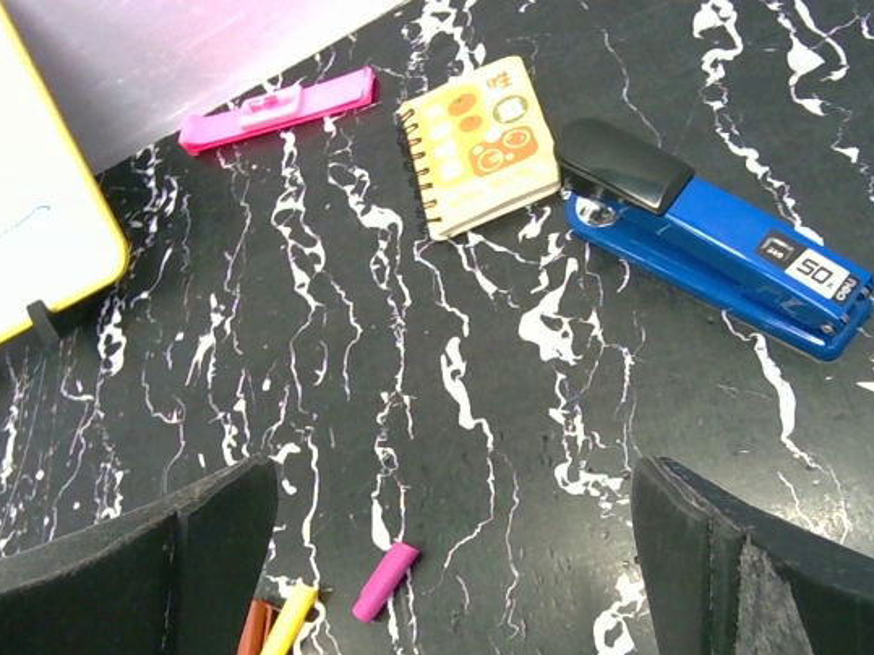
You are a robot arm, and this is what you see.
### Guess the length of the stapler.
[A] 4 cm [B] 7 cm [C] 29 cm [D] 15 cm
[D] 15 cm

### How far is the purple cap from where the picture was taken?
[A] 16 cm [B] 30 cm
[B] 30 cm

